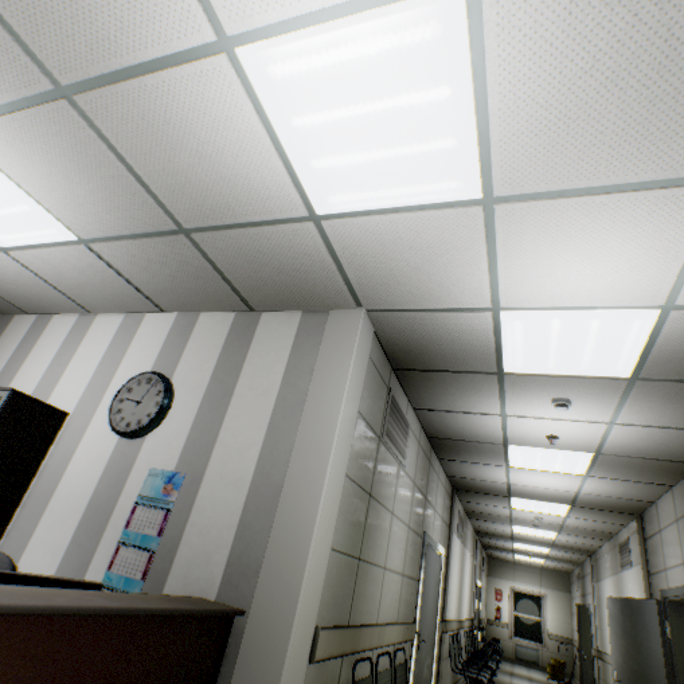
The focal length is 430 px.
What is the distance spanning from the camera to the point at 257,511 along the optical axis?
9.30 ft

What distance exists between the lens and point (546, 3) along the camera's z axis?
4.70 feet

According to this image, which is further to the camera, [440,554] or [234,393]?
[440,554]

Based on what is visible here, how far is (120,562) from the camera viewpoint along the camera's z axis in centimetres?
296

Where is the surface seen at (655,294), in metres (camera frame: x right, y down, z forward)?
(1.88, -0.28, 2.55)

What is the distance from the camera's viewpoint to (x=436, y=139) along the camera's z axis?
6.44 feet

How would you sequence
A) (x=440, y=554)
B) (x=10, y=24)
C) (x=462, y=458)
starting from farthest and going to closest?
(x=440, y=554), (x=462, y=458), (x=10, y=24)

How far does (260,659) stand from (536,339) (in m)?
2.71

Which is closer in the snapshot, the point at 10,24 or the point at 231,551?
the point at 10,24

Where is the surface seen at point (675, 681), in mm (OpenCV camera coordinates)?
(4161, 4239, 5412)

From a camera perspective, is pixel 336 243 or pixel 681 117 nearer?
pixel 681 117

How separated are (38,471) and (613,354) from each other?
4.66 meters

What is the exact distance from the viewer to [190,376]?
11.9 ft

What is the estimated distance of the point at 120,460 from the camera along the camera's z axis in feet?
11.2

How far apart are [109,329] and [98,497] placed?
171 cm

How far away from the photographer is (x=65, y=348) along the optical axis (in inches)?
173

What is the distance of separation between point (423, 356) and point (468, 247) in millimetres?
1474

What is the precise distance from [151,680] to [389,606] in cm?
282

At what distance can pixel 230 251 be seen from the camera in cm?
307

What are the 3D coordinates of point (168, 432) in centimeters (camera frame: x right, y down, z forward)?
(-136, 70, 341)

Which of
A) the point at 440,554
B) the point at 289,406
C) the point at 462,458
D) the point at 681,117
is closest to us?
the point at 681,117

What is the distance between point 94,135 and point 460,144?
6.49 ft

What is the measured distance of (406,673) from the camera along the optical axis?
15.1 ft
